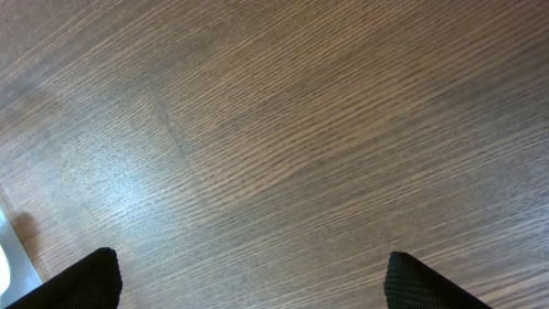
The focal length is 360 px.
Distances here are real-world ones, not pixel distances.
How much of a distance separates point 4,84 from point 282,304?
265 mm

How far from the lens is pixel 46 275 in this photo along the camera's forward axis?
283 mm

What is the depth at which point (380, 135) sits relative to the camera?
0.224 m

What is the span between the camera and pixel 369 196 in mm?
232

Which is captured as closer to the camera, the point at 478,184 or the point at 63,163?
the point at 478,184

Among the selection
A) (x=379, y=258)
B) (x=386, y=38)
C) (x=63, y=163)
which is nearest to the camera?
(x=386, y=38)

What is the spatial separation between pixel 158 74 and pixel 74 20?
76mm

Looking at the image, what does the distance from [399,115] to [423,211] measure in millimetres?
61

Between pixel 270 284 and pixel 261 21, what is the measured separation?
0.579 ft

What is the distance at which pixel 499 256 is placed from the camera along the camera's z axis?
22.6cm

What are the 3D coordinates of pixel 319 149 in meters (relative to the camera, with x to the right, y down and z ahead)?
(0.029, -0.003, 0.231)

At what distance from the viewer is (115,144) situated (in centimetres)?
25.4

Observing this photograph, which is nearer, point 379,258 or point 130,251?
point 379,258

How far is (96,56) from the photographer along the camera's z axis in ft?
0.803

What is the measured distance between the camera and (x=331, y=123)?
227 mm

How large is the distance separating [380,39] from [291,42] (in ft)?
0.176

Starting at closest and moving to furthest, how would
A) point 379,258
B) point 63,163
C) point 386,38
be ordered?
point 386,38
point 379,258
point 63,163

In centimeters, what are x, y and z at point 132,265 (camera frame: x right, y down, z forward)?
(-10.8, 8.4, 26.8)

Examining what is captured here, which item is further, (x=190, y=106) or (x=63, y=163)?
(x=63, y=163)

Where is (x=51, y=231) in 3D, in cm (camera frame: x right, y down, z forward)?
(-17.7, 6.1, 27.5)

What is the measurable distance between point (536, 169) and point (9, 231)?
1.227 ft

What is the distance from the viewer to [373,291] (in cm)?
24.2

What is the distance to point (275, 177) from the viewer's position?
0.784ft
